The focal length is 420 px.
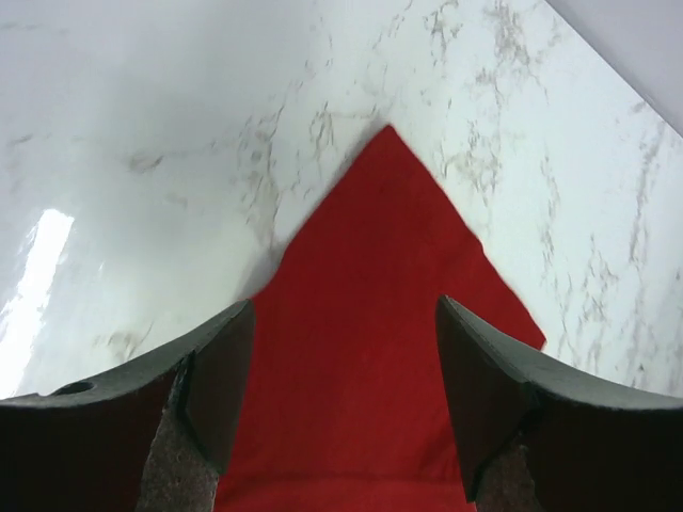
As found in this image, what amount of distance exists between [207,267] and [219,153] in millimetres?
48

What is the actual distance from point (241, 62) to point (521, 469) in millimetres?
165

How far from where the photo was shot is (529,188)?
251 mm

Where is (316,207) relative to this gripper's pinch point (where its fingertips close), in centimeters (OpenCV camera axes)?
(-1.3, -4.2, 4.4)

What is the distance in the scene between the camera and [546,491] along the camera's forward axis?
7.0cm

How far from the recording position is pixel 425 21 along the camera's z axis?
0.20 metres

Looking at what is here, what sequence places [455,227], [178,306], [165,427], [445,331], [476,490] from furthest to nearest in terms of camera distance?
1. [455,227]
2. [178,306]
3. [445,331]
4. [476,490]
5. [165,427]

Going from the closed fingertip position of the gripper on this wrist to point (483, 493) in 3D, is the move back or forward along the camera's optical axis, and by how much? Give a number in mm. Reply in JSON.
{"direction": "back", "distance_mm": 51}

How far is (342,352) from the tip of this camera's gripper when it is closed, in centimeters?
7.1

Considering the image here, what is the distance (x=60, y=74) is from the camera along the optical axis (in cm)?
14.1

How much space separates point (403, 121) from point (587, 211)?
0.522ft

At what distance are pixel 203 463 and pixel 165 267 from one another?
9.4 cm

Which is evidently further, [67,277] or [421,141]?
[421,141]

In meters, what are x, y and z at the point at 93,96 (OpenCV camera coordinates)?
(-0.090, -0.057, 0.146)

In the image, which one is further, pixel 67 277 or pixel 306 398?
pixel 306 398

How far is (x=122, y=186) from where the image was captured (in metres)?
0.16

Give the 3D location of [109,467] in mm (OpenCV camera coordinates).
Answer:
(-35, 31, 61)

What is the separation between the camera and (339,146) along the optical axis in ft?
0.63

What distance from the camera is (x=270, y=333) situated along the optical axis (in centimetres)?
19.3

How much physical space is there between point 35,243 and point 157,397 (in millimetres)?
111

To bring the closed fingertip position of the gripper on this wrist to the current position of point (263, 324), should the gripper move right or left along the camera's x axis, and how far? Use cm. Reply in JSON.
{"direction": "left", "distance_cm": 3.7}

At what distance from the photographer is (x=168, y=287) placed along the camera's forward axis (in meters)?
0.17

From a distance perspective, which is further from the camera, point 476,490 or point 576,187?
point 576,187

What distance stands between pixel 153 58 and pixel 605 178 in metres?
0.28

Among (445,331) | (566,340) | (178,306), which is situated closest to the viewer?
(445,331)

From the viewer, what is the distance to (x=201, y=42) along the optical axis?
158 mm

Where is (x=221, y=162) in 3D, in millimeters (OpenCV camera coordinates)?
(-52, -39, 170)
